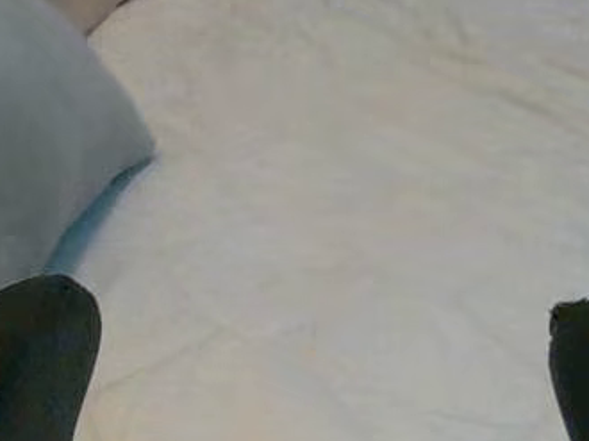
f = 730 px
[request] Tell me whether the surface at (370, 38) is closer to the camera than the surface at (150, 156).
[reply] no
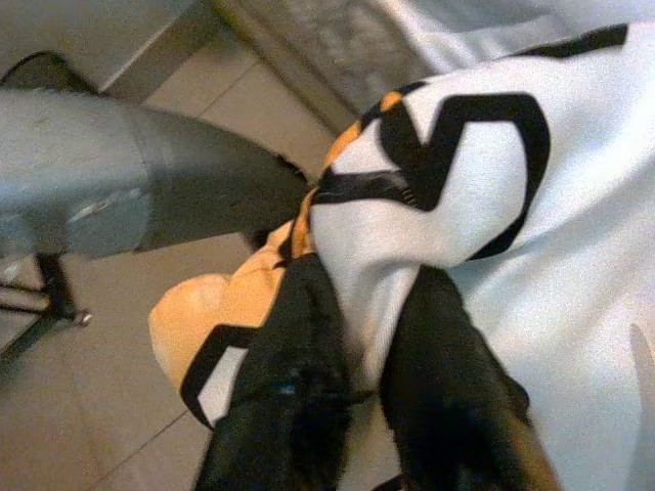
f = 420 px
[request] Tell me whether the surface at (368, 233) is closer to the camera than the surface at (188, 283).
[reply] yes
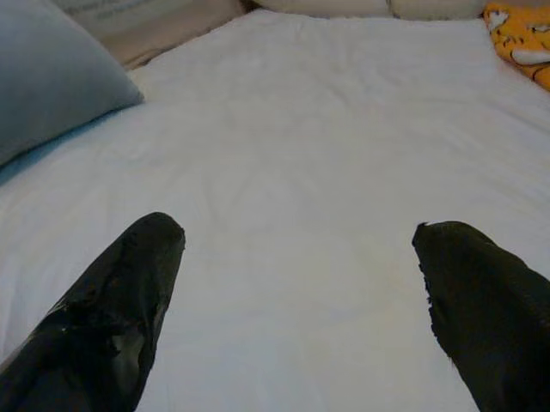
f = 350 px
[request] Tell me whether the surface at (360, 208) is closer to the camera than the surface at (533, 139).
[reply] yes
